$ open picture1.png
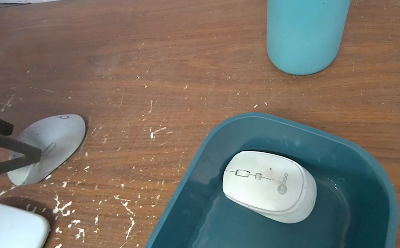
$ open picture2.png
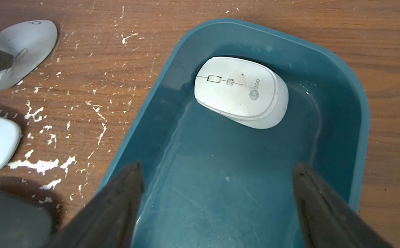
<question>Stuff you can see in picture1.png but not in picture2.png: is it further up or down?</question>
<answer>up</answer>
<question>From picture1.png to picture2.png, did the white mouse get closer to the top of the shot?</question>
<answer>yes</answer>
